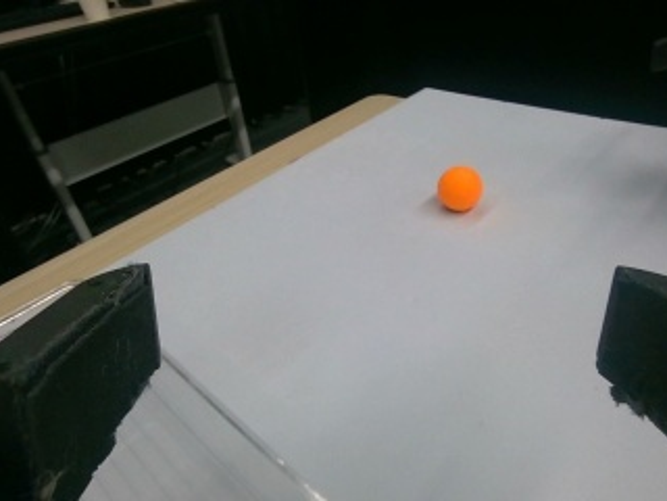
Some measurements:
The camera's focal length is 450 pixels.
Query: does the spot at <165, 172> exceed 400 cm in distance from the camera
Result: Nope.
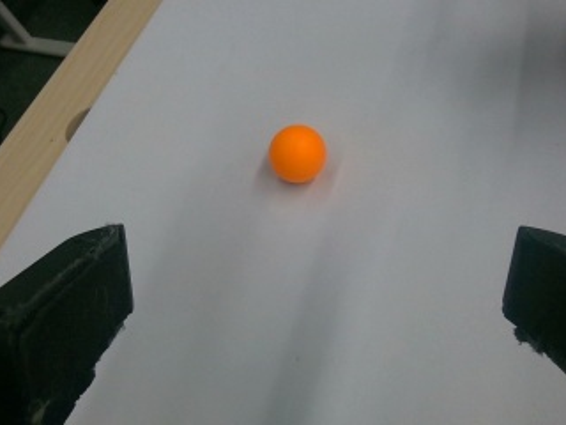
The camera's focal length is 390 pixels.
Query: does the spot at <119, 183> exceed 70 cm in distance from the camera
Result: Nope.
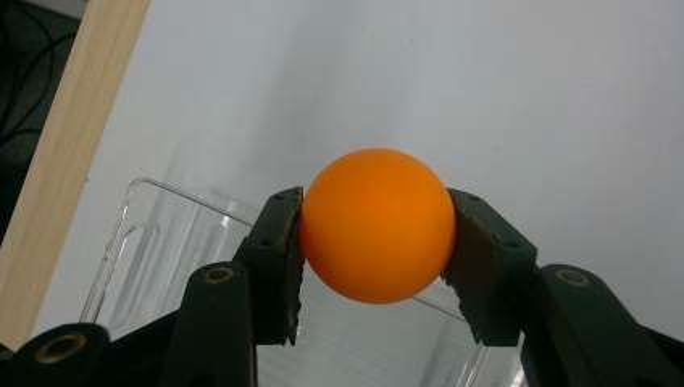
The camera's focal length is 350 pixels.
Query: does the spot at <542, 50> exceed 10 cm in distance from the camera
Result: Yep.
